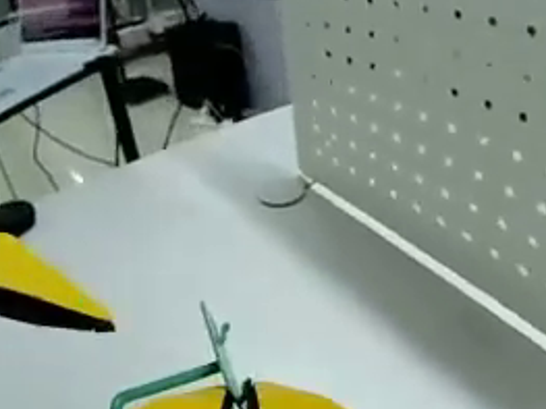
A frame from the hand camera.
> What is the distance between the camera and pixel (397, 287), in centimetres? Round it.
34 cm.
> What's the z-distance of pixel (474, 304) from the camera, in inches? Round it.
12 in.
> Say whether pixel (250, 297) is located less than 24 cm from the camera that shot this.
No.
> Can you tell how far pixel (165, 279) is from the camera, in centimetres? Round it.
37 cm.
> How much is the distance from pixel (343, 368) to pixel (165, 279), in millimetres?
173 mm.
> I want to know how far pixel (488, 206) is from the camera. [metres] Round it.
0.27 m.
